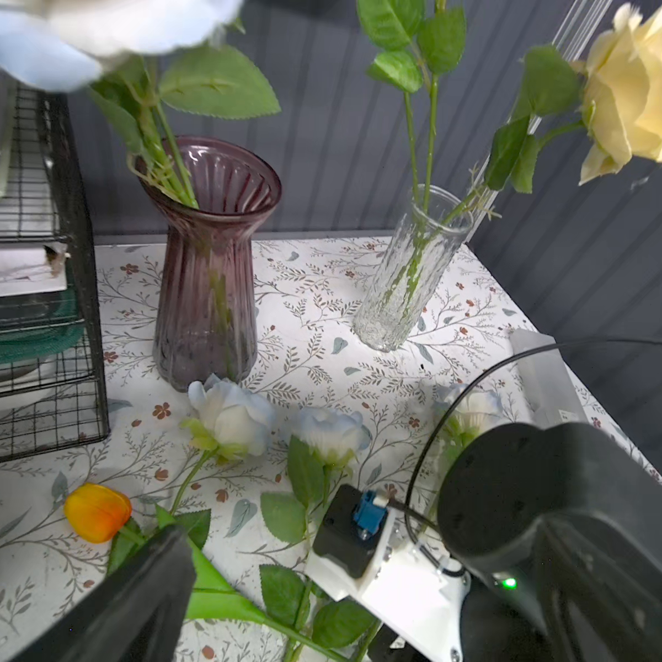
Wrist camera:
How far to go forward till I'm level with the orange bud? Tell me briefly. Around 12.6 cm forward.
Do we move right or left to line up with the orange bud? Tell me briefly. Left for the orange bud.
